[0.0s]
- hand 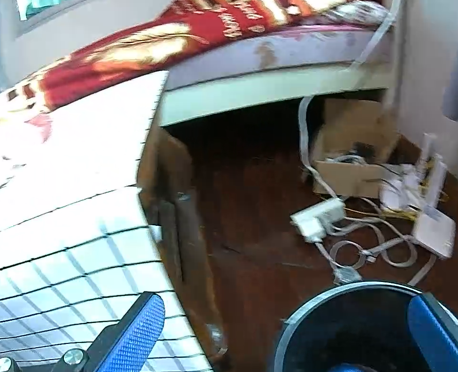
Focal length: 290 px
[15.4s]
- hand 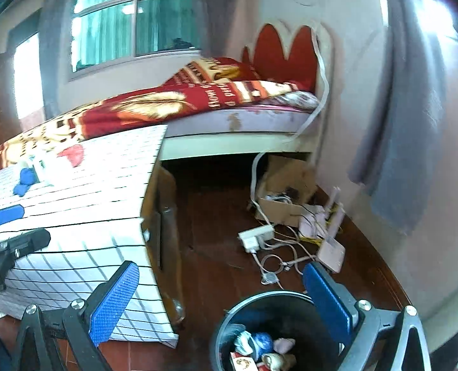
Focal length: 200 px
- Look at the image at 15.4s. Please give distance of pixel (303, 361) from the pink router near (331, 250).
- 45.3 cm
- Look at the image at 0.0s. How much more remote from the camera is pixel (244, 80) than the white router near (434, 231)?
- I'd say 18.6 cm.
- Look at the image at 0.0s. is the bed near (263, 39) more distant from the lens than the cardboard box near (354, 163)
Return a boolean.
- False
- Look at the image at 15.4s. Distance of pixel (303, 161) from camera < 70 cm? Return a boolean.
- False
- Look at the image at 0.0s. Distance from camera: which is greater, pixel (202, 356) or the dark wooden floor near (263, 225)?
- My answer is the dark wooden floor near (263, 225).
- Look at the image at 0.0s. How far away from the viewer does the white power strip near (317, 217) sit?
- Approximately 71.0 cm.
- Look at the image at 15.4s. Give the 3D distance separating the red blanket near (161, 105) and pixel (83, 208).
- It's about 55.9 cm.
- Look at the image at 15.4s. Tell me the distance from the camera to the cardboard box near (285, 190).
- Maybe 100.5 cm.
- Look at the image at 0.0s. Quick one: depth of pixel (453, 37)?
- Approximately 54.9 cm.
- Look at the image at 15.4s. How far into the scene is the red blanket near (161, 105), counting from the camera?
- I'd estimate 66.4 cm.
